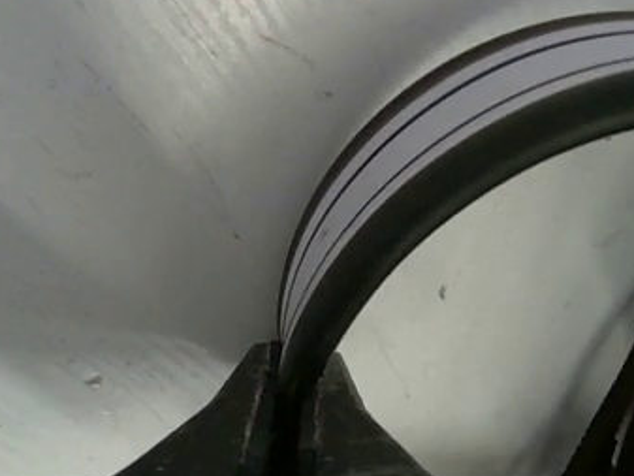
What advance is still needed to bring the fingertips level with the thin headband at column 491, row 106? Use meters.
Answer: 0.008 meters
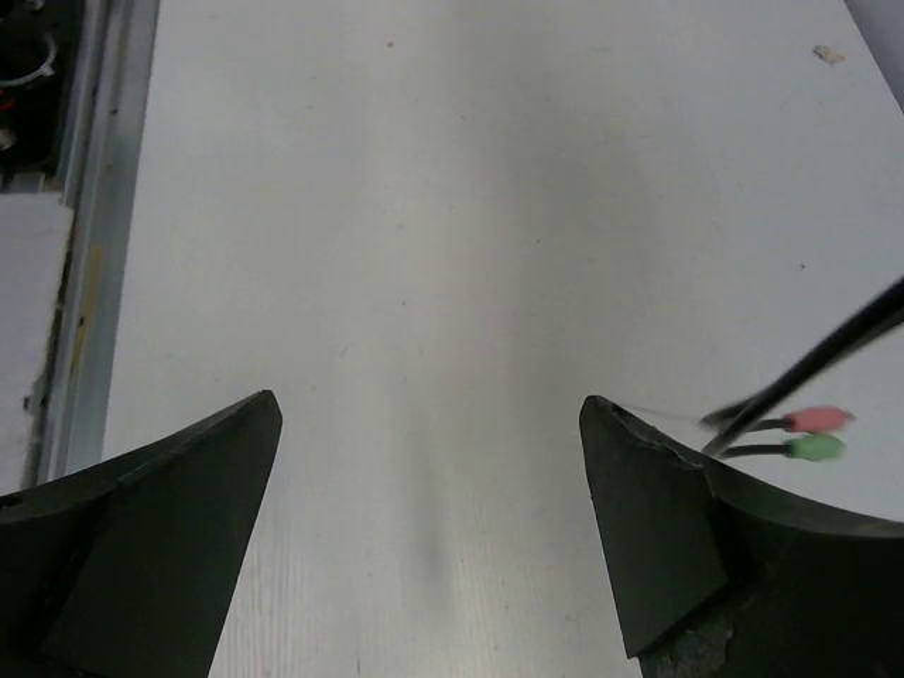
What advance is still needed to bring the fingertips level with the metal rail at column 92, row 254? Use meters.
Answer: 0.225 meters
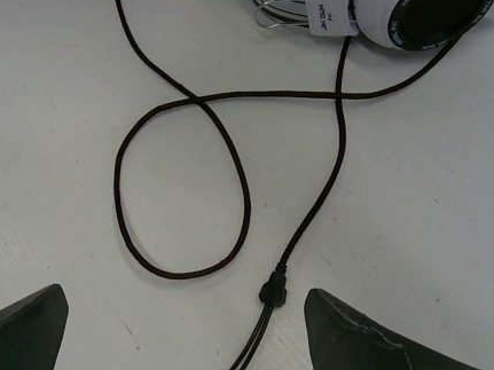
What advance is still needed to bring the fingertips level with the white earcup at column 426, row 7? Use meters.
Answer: 0.221 meters
